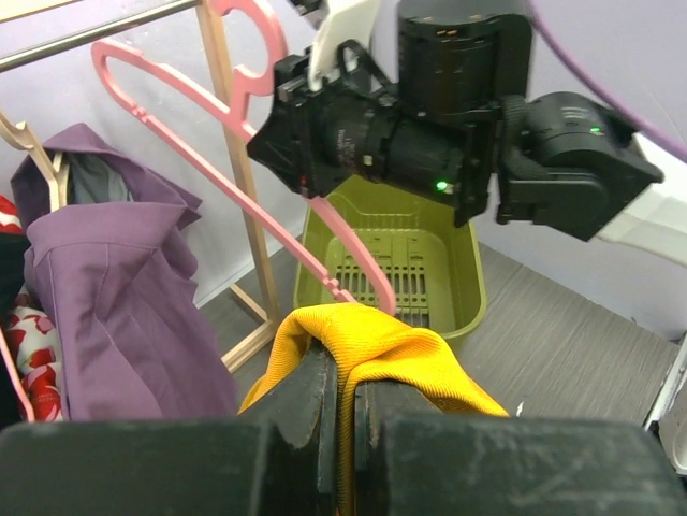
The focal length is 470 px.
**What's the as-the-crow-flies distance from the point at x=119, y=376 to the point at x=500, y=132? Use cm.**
31.8

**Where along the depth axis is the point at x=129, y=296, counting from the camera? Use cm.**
40.8

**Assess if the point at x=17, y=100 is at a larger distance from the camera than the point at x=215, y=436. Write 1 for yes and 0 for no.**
1

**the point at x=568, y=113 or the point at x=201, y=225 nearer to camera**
point at x=568, y=113

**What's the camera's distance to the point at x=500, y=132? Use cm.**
25.9

